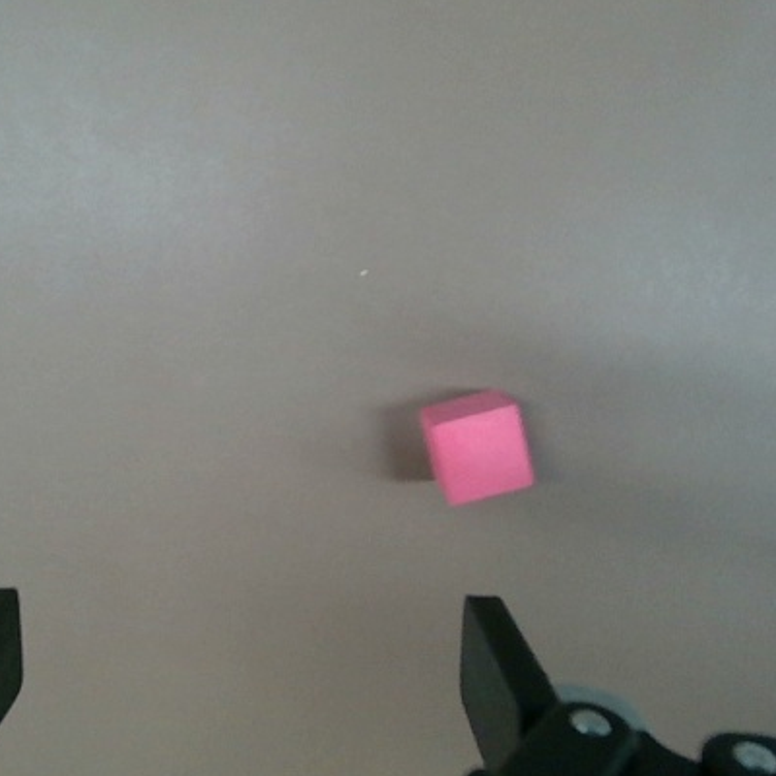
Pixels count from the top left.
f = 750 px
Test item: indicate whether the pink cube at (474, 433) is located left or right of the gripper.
Right
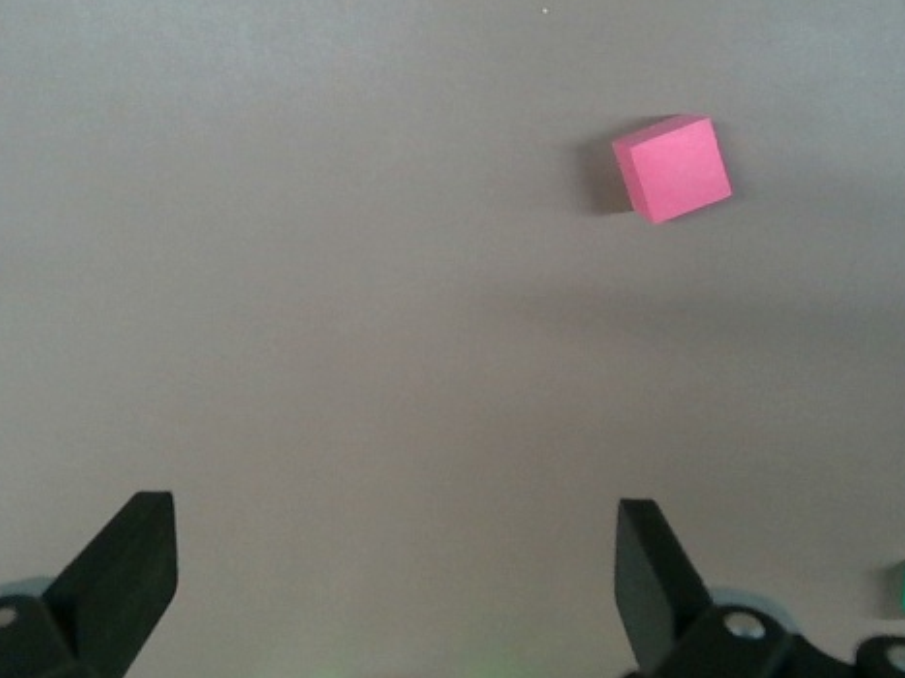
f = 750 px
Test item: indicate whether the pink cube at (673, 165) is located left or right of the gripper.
Right
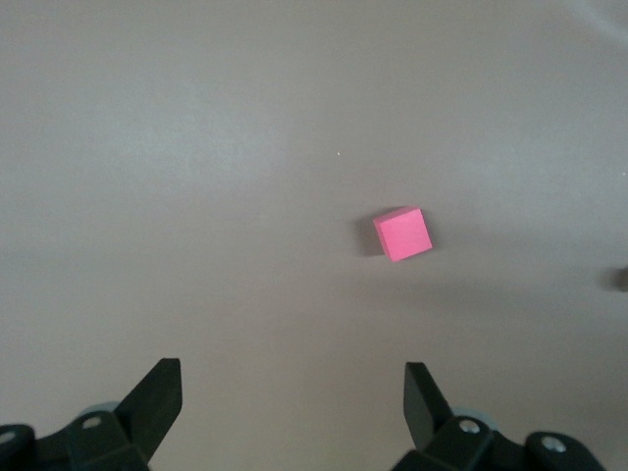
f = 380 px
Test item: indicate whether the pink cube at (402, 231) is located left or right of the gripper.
Right
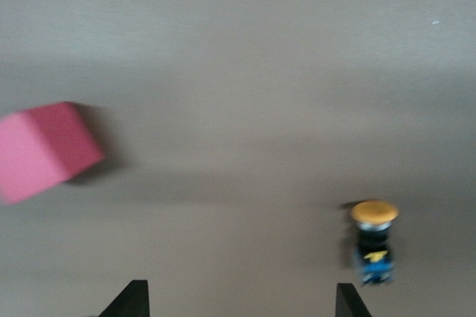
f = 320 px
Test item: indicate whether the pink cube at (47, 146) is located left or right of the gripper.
Left
